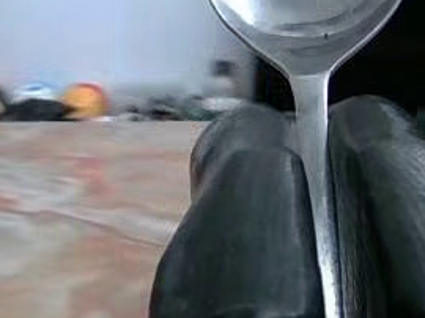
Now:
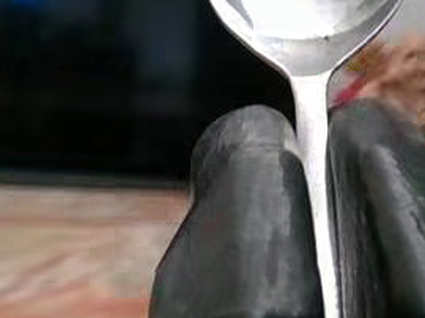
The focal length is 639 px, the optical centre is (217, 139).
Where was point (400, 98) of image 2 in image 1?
out of view
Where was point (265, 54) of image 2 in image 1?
moved
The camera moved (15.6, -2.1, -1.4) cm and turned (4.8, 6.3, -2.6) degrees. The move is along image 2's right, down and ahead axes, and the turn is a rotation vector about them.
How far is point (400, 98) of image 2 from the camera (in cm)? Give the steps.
Match in image 1: out of view, so can't triangulate
Depth by eye: about 150.1 cm
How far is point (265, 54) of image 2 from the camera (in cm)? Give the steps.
Match in image 1: it moved, so can't triangulate
Depth by eye: about 11.4 cm
